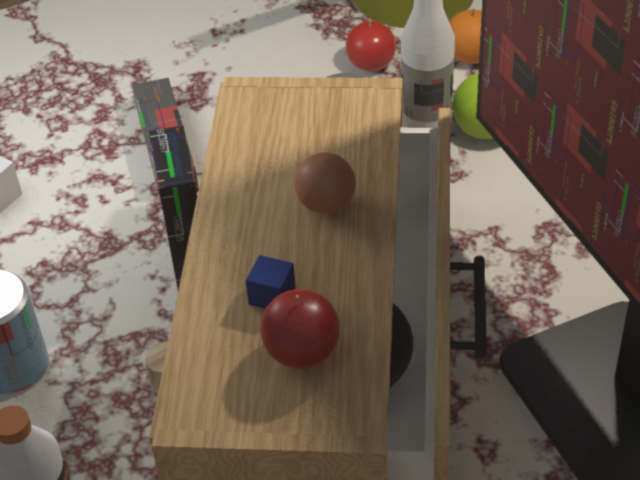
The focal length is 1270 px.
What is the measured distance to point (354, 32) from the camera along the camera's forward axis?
1570 millimetres

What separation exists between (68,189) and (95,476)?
1.325 ft

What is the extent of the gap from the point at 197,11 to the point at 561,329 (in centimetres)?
71.2

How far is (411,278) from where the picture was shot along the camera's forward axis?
1325mm

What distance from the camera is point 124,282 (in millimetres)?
1367

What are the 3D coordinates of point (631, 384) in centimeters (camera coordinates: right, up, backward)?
(29.5, -13.7, -120.5)

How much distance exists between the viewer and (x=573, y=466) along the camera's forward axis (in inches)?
45.93

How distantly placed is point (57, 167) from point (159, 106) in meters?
0.140

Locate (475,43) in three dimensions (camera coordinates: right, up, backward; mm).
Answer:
(190, 241, -1557)

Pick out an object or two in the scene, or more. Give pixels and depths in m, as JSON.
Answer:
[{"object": "box", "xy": [175, 190], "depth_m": 1.231}, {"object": "ball", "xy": [325, 183], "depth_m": 1.137}]

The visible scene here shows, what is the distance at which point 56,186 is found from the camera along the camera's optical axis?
147.8 cm

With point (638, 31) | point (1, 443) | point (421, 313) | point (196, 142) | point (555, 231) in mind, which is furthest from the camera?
point (196, 142)

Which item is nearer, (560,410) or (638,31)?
(638,31)

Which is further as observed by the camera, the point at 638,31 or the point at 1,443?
the point at 1,443

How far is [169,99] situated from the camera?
1523mm

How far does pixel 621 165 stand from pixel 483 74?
0.239 m

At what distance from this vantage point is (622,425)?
119.5 cm

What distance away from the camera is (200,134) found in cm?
153.1
